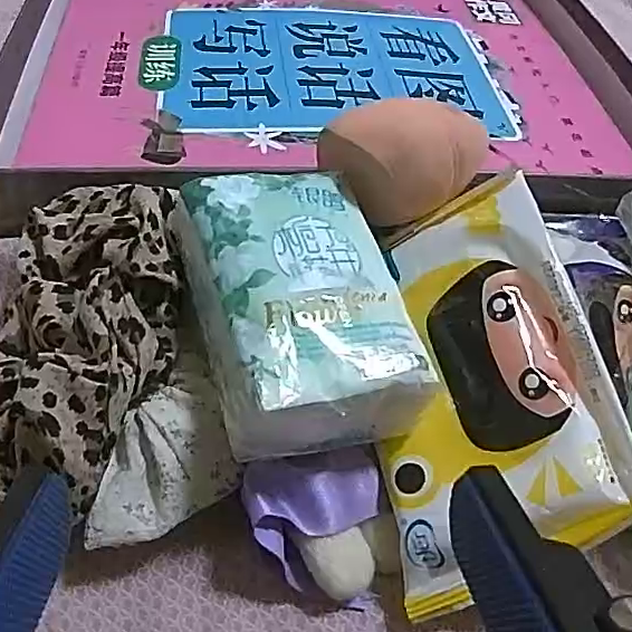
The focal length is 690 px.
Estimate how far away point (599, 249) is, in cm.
23.4
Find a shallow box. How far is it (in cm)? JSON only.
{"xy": [6, 197], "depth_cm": 23.1}
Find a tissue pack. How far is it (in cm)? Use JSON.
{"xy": [296, 300], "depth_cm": 16.7}
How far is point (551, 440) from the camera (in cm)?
16.6
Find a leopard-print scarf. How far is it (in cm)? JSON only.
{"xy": [78, 323], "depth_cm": 17.7}
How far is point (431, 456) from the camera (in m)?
0.180
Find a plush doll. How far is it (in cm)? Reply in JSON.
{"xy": [402, 155], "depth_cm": 19.5}
